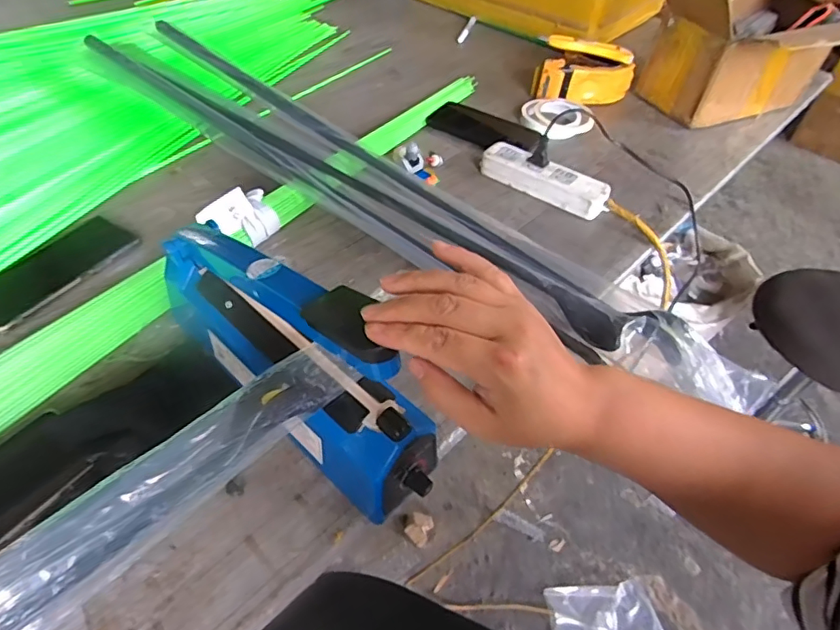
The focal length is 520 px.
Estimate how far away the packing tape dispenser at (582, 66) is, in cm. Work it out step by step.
Endpoints: (536, 68), (632, 81)
Physical size ≈ 15.9 cm
Size in pixels = √((632 - 536)² + (81 - 68)²) = 97 px
Distance = focal length · physical size / size in pixels = 520 · 15.9 / 97 = 85.2 cm
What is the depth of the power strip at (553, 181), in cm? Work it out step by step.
Endpoints: (480, 158), (607, 209)
Physical size ≈ 18.1 cm
Size in pixels = √((607 - 480)² + (209 - 158)²) = 137 px
Distance = focal length · physical size / size in pixels = 520 · 18.1 / 137 = 68.7 cm
